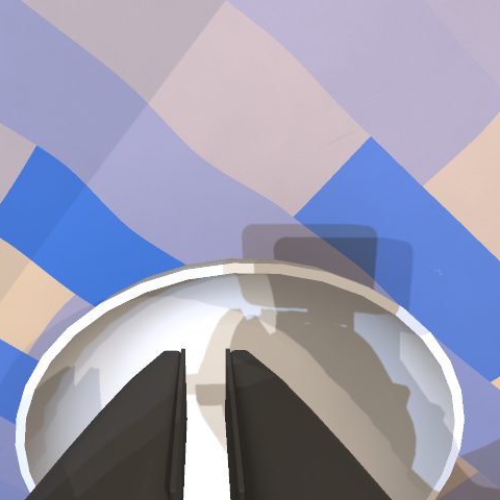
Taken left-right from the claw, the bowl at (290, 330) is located three centimetres right.
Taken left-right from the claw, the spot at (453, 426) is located eight centimetres right.
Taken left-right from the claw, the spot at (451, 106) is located eight centimetres right.
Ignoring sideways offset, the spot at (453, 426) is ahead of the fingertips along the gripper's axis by four centimetres.
